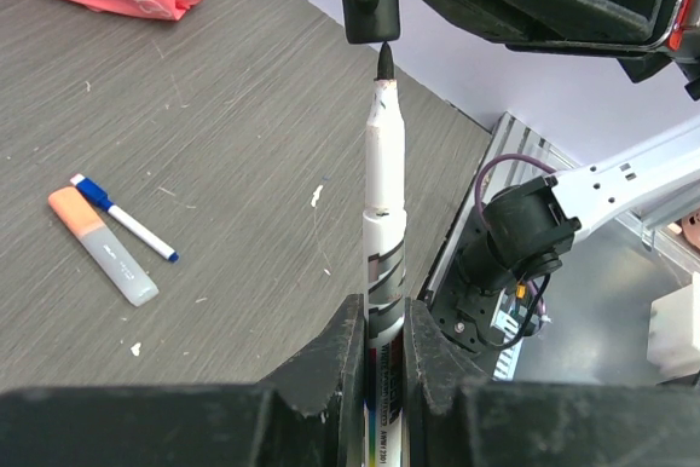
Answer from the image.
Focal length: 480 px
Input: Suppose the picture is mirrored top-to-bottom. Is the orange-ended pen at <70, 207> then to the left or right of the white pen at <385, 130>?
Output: left
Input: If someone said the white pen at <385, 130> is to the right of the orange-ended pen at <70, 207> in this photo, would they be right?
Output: yes
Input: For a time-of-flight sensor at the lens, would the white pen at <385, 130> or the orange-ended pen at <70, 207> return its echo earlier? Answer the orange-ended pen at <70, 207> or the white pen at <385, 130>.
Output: the white pen
